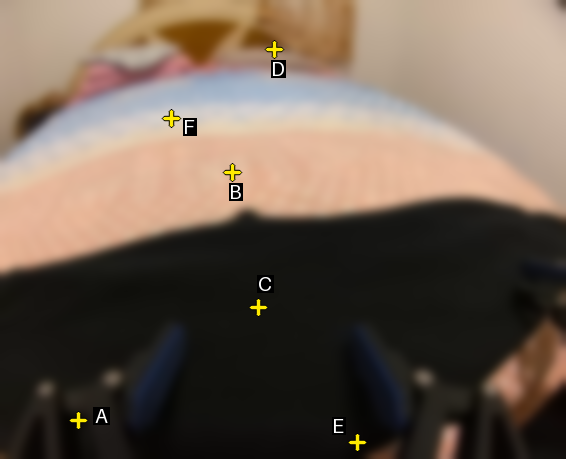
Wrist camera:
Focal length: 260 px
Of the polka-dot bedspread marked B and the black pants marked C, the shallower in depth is the black pants.
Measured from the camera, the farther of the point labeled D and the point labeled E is the point labeled D.
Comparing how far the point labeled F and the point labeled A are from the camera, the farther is the point labeled F.
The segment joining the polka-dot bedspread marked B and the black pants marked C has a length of 18.8 cm.
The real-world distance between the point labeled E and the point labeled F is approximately 52.9 cm.
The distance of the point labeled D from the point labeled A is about 181.8 cm.
